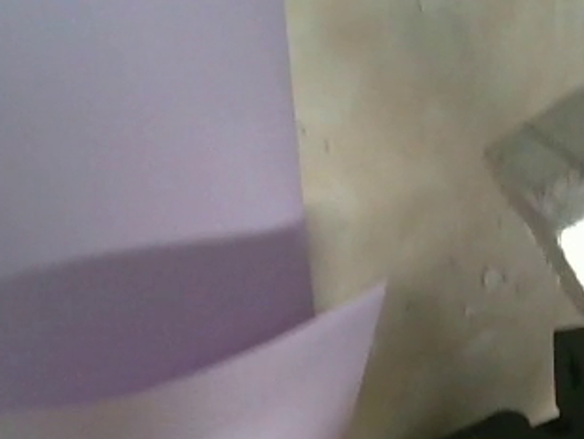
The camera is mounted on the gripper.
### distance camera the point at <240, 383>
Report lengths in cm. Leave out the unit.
14.4

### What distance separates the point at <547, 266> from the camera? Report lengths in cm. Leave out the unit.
21.0

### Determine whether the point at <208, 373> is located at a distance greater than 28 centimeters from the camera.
No.

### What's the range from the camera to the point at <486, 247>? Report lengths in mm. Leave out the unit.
191

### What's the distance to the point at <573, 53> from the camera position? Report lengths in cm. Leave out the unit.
20.8

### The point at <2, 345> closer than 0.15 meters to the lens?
Yes.

